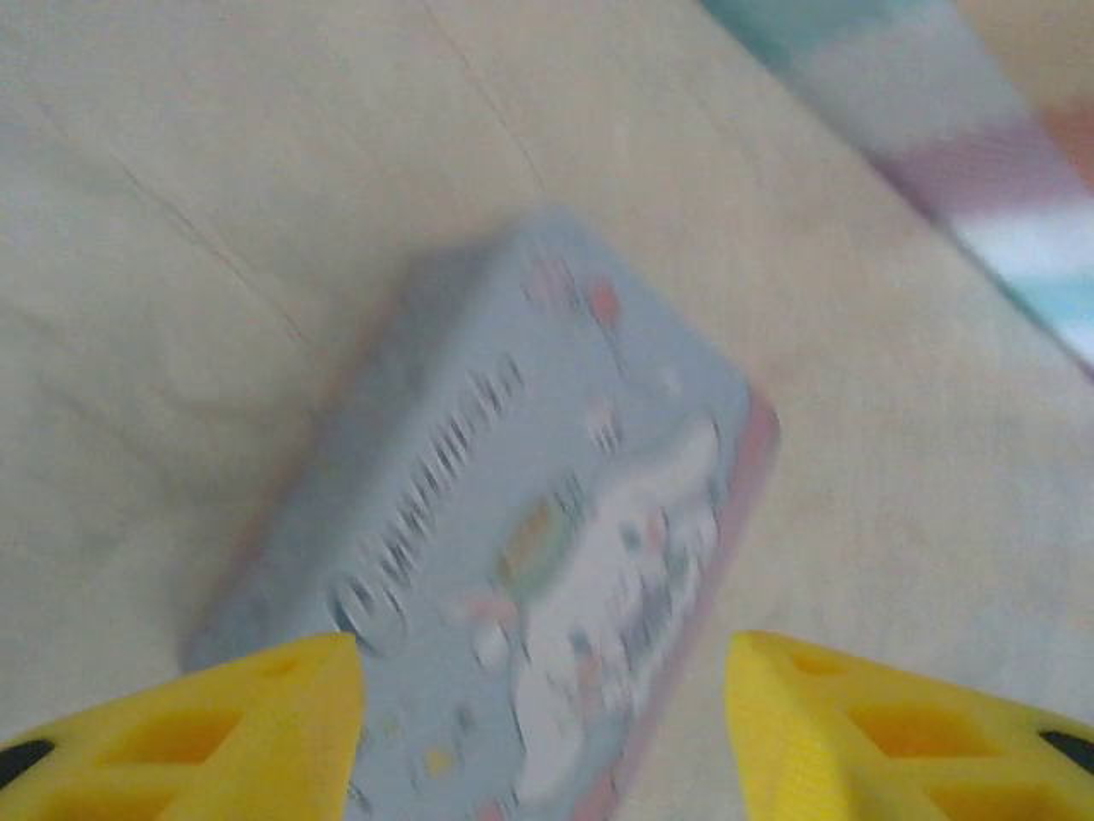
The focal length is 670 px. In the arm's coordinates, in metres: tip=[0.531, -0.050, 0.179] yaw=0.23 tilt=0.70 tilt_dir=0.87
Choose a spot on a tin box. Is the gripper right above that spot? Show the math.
Tin box: pixel (566, 496)
Spot straight below the gripper: (353, 545)
Error right in the image ≈ 0.060 m
Error up in the image ≈ 0.006 m
Image right, in the arm's axes = (cos(yaw), sin(yaw)) = (cos(0.23), sin(0.23)) = (0.974, 0.228)
Image up, in the arm's axes = (-sin(yaw), cos(yaw)) = (-0.228, 0.974)
Move = error right · image right + error up · image up = 0.060 · (0.974, 0.228) + 0.006 · (-0.228, 0.974) = (0.057, 0.020) m
Target = tip + move = (0.531, -0.050) + (0.057, 0.020) = (0.588, -0.030) m
Length of the move = √(0.057² + 0.020²) = 0.060 m
Lined up (within 0.02 m)? 0.060 ≥ 0.02, so no
